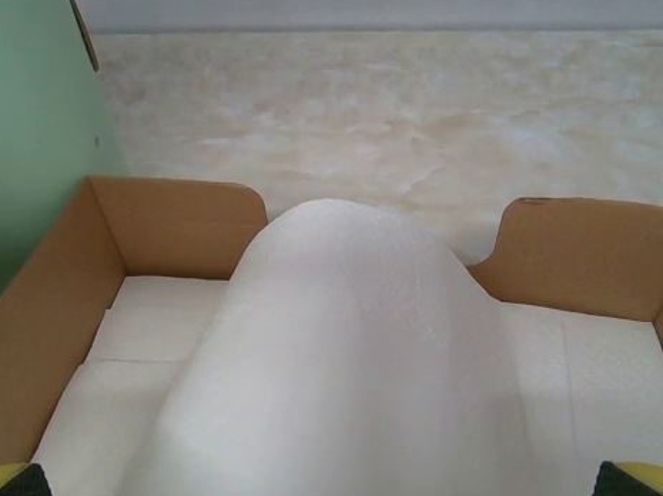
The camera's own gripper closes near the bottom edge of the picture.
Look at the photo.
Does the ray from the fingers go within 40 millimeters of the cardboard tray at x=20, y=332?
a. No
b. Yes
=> a
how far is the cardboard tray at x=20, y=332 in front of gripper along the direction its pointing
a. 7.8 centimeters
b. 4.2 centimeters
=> a
